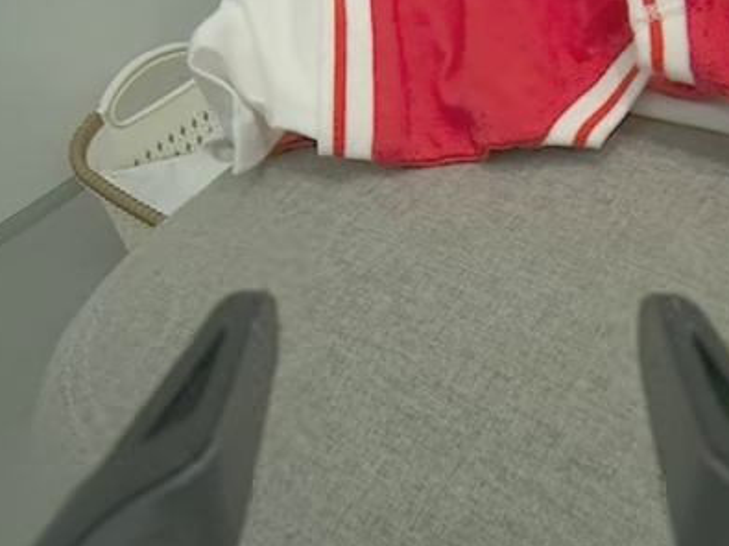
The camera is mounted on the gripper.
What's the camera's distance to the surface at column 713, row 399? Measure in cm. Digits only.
8.6
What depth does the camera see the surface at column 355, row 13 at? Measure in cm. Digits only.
28.3
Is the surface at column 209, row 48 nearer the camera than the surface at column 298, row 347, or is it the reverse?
surface at column 298, row 347
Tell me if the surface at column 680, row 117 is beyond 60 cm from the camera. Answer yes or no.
No.
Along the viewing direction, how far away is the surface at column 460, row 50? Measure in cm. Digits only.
27.3
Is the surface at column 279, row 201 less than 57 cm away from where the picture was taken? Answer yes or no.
Yes.
